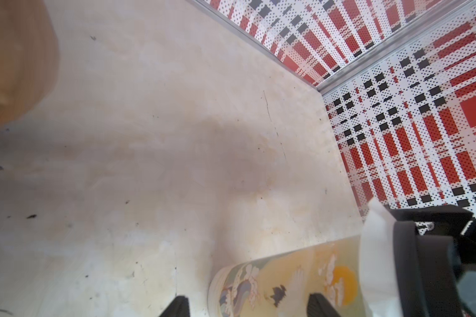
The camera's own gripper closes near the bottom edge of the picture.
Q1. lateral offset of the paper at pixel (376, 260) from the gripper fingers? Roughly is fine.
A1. Right 0.06 metres

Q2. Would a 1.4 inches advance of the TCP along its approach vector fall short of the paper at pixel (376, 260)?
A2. No

